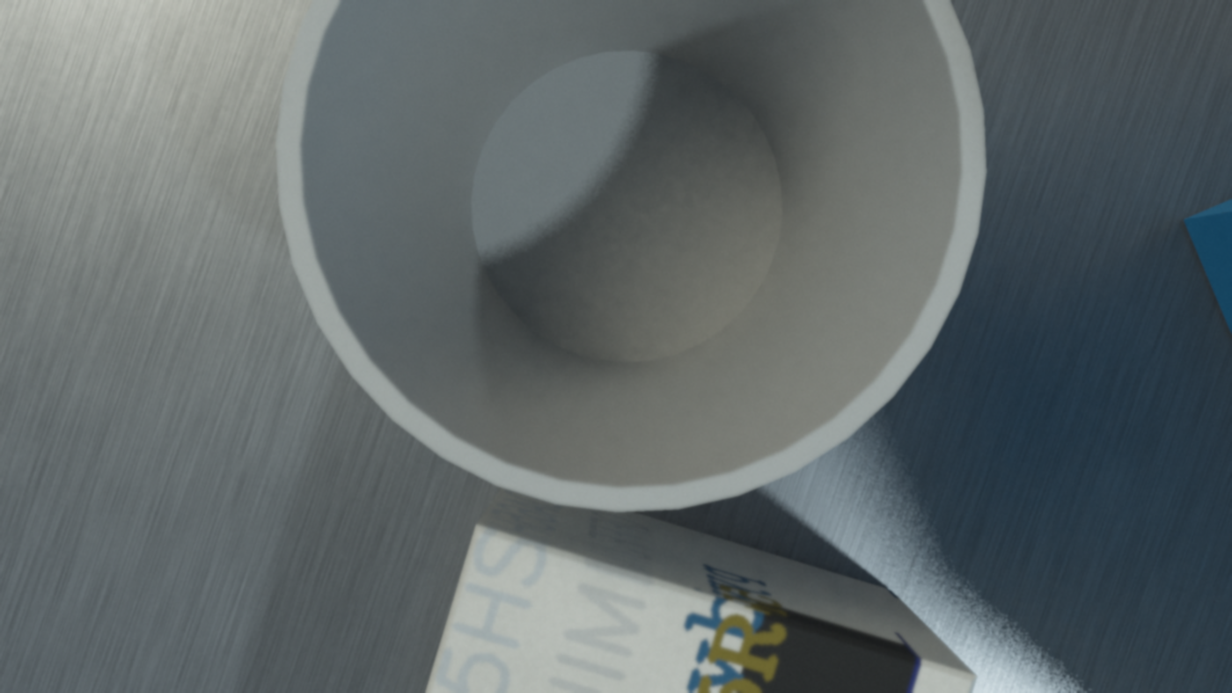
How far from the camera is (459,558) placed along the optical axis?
0.266 metres

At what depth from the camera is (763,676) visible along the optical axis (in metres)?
0.201

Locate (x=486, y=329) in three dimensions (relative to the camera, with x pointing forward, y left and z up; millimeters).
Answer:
(237, 21, 3)

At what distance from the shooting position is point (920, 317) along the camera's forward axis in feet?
0.594

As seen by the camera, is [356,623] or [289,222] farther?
[356,623]

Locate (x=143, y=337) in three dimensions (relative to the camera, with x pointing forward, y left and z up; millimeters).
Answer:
(265, 87, 2)

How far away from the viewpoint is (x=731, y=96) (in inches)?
10.25

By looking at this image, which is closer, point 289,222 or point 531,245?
point 289,222

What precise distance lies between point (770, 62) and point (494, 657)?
0.346 feet

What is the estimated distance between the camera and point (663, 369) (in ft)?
0.822

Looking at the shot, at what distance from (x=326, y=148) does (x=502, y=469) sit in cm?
4.8

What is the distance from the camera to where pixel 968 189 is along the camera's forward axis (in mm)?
181

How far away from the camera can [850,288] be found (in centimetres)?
21.2

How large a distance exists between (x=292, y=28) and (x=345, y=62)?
8.1 cm

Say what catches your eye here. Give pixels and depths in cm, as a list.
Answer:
- cup (631,226): 26.1 cm

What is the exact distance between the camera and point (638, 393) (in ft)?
0.771

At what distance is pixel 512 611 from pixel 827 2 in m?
0.096

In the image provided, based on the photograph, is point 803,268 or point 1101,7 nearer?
point 803,268
